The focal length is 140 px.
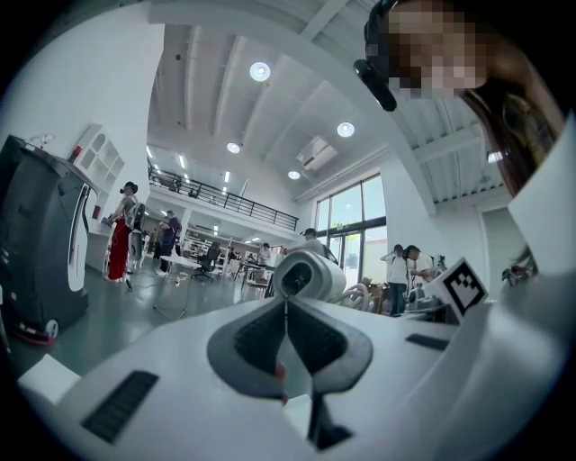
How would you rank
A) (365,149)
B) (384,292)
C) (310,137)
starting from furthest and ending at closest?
(310,137)
(365,149)
(384,292)

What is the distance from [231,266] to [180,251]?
2.782 m

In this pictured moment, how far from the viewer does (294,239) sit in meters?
6.738

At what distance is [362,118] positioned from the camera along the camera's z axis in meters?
3.251

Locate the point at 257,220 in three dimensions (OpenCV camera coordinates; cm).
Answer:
(-123.1, -48.3, 587.8)

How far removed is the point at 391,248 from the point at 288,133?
5.174 m

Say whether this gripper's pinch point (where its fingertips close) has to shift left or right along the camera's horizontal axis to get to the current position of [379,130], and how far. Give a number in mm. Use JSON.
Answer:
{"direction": "right", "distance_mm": 974}

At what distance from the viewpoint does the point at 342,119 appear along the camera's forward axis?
11.530 ft

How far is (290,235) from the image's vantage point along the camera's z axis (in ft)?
21.738

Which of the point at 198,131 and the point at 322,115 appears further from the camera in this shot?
the point at 198,131

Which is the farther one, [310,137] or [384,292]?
[310,137]

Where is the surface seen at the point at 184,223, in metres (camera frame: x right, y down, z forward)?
(-3.880, -0.282, 4.482)

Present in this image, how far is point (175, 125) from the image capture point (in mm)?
4197

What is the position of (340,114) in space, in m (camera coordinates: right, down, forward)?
(1.750, -3.727, 3.391)

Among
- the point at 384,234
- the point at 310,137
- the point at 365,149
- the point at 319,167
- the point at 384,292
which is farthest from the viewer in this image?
the point at 319,167

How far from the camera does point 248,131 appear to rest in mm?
4661

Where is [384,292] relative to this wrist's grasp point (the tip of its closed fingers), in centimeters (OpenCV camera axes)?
(214.4, 127.9, 232.6)

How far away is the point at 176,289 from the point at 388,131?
3901 mm

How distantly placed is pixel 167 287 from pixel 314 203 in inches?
242.14

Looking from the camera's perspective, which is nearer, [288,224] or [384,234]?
[384,234]

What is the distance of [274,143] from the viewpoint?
5106 mm

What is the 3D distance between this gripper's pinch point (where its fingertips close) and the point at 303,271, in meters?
0.045

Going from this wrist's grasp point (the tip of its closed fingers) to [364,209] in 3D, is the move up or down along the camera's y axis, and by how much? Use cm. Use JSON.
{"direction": "up", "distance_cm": 79.3}

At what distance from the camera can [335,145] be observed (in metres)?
4.498

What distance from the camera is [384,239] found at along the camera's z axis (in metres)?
3.420

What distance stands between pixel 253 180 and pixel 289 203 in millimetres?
2191

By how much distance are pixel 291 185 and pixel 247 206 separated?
268.0cm
